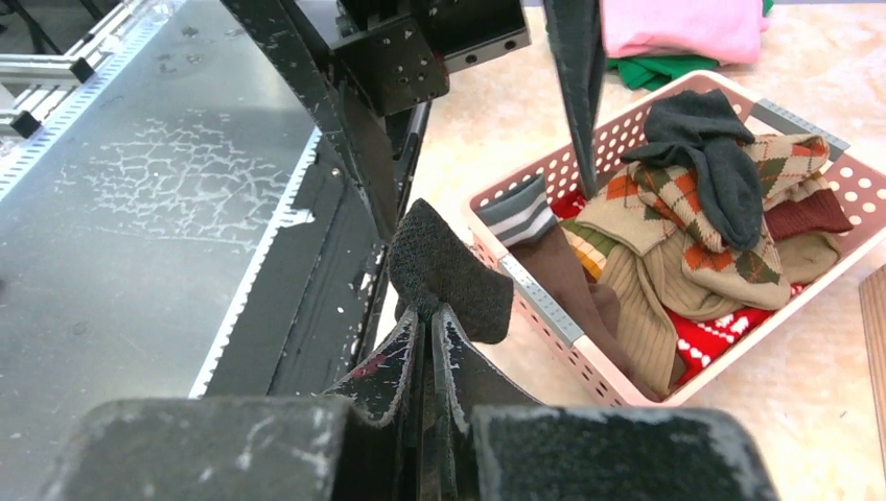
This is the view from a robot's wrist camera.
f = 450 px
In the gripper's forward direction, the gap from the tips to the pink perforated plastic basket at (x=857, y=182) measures 196 mm.
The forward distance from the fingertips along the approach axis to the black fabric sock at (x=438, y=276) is 7 mm.
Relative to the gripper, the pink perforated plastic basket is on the right.
